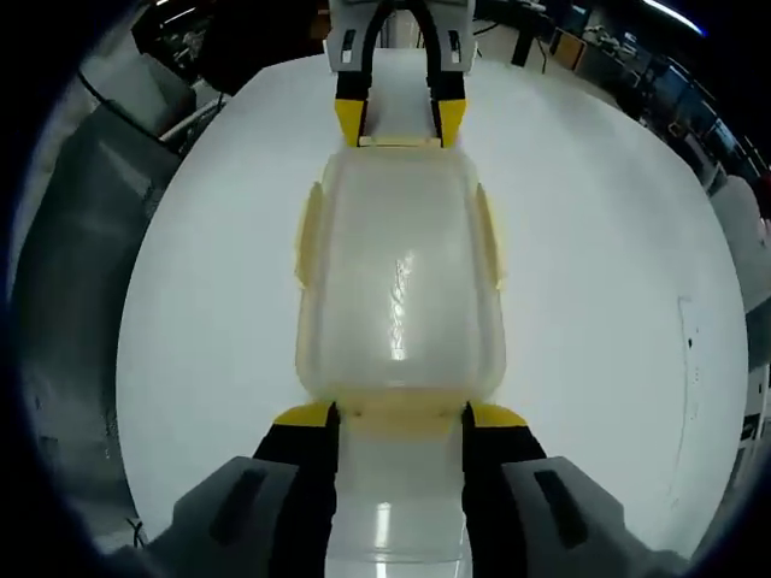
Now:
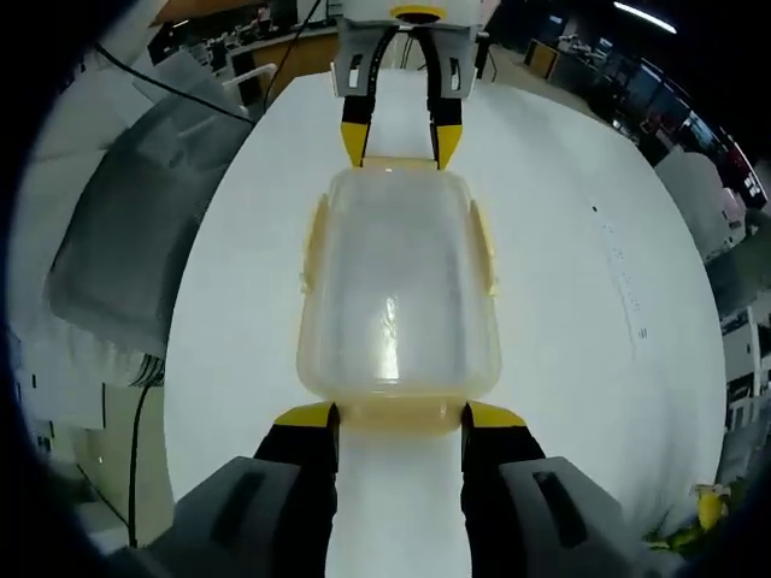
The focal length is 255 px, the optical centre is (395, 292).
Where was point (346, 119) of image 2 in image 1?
moved
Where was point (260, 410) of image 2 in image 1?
out of view
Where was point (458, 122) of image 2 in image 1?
moved
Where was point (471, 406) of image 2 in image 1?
on the gripper
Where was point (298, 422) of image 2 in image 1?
on the gripper
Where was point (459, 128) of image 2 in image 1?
moved
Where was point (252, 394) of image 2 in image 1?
out of view
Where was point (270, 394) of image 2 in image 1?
out of view
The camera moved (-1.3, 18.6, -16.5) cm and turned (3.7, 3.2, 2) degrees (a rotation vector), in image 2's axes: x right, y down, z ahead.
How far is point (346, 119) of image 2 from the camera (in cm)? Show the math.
Match in image 1: it moved, so can't triangulate
Depth ~ 15.9 cm
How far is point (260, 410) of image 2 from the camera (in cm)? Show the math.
Match in image 1: out of view, so can't triangulate
Depth ~ 18.5 cm
